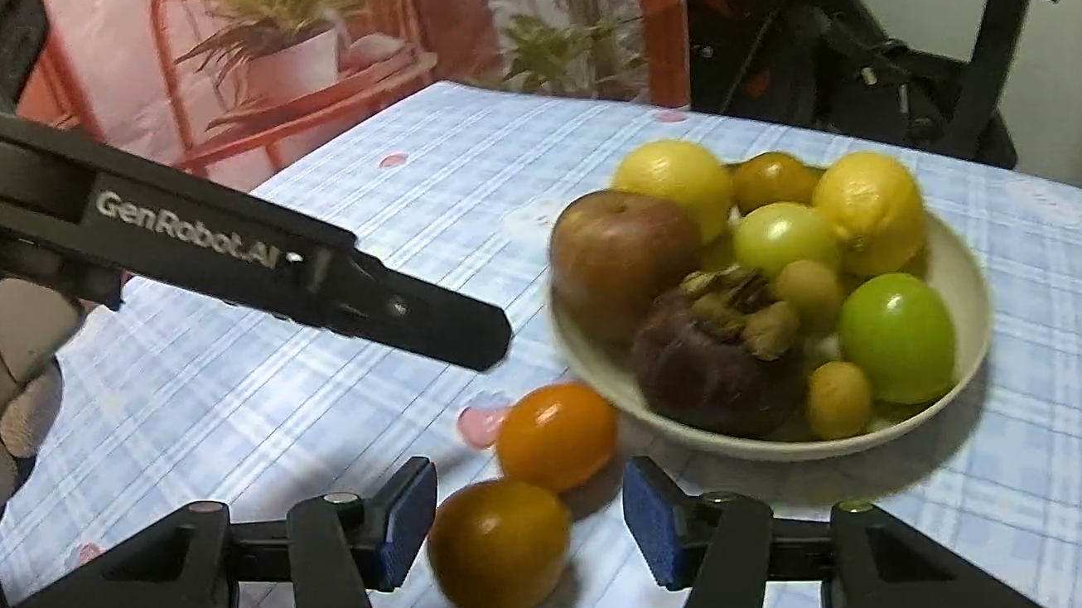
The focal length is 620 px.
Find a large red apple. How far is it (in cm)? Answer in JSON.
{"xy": [618, 264], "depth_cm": 21.8}
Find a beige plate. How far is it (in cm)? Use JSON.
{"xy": [970, 277], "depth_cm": 21.1}
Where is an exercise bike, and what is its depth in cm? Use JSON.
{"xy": [898, 53], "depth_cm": 65.3}
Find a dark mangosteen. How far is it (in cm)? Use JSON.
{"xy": [713, 364], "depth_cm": 17.6}
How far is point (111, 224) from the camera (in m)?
0.086
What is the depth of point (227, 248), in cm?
10.1
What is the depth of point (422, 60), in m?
0.915
